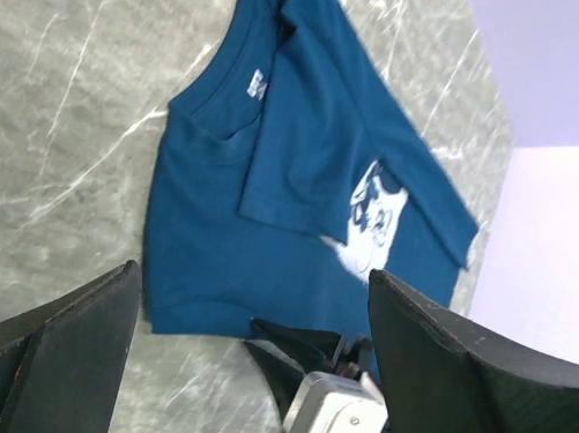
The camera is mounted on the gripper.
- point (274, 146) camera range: 0.400 meters.
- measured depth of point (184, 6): 0.323 meters.
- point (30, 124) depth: 0.253 meters.
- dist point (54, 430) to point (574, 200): 1.014 meters.
